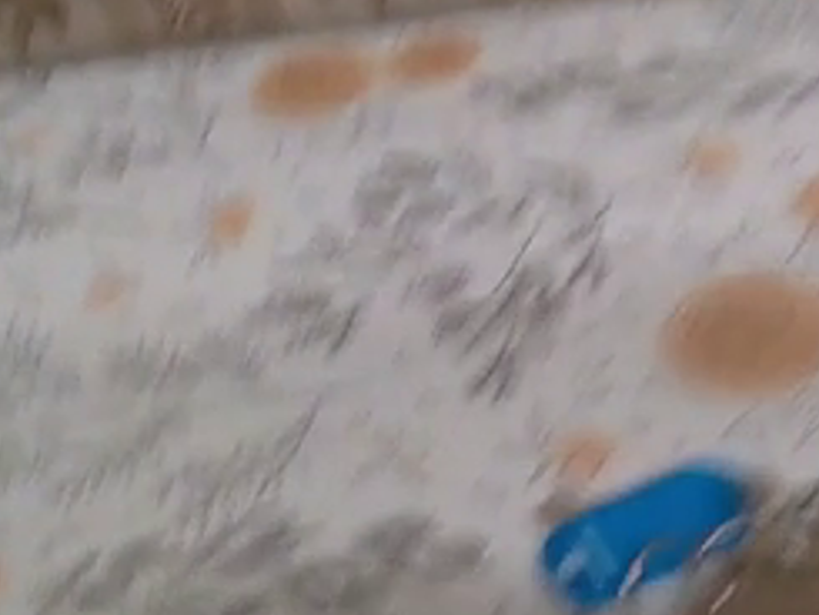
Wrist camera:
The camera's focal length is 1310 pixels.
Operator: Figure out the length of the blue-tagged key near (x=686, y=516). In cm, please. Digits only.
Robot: 4.9
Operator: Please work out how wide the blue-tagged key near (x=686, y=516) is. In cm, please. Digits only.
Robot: 2.0
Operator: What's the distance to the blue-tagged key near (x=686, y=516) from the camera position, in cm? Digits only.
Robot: 28.1
